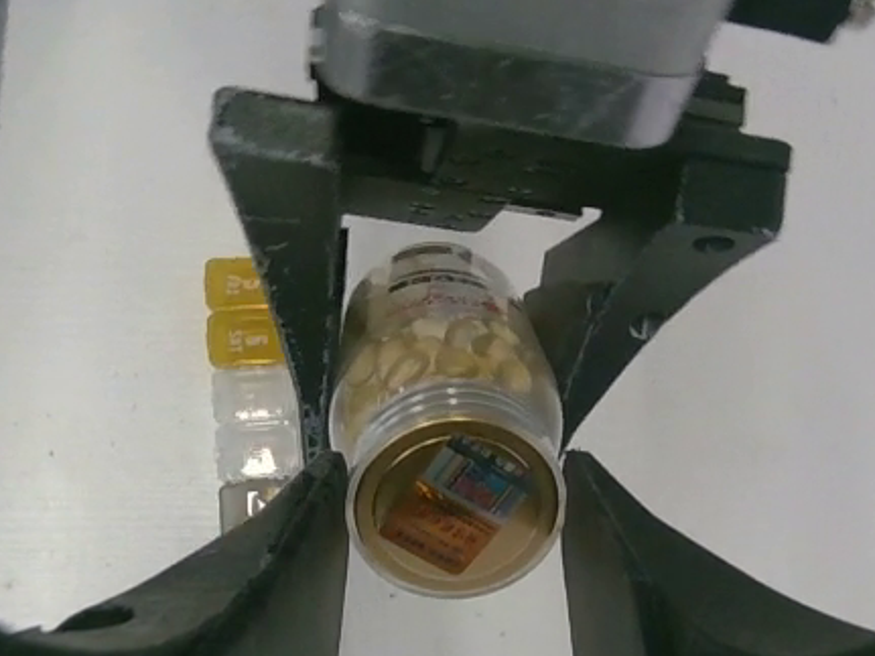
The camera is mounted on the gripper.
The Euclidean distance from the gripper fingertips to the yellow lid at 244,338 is 27.8 cm.
